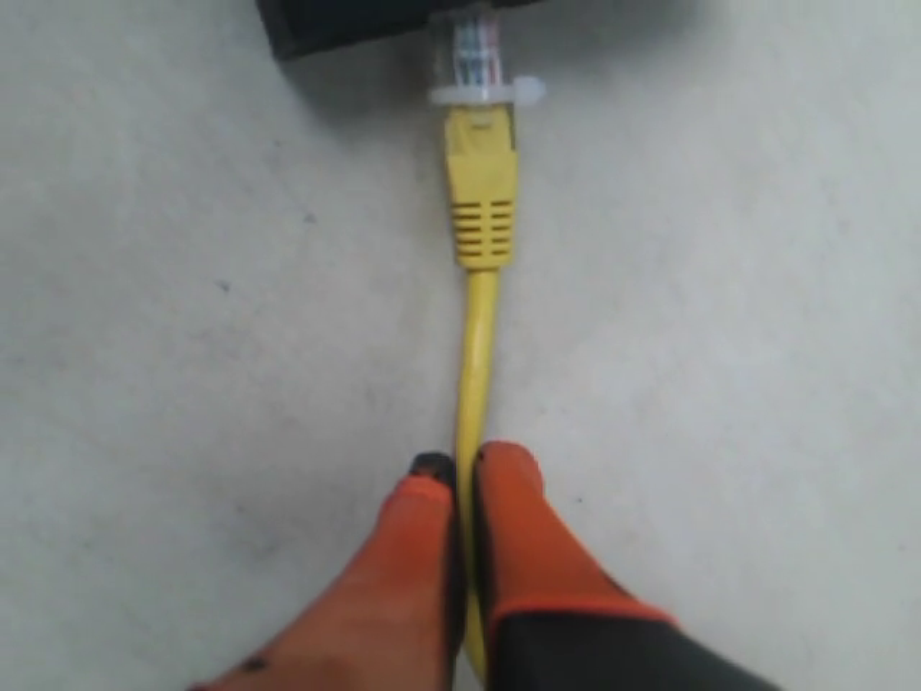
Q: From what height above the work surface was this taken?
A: 4.8 inches
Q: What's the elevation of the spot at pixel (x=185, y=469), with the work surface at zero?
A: 0.0 inches
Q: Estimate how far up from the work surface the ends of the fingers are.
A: 0.8 inches
